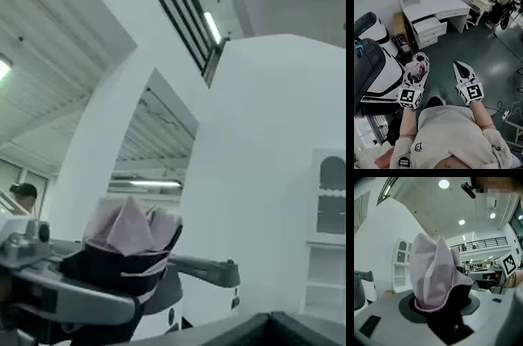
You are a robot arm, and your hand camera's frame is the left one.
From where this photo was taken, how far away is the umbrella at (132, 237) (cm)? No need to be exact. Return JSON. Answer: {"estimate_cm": 19}
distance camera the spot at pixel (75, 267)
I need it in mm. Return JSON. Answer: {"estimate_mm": 202}
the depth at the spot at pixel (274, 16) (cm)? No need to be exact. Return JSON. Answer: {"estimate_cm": 355}
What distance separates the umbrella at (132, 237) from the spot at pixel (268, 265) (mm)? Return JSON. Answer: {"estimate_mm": 1448}
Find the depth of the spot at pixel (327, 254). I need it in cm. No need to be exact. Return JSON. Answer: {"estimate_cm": 109}
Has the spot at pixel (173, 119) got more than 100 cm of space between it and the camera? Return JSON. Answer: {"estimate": true}
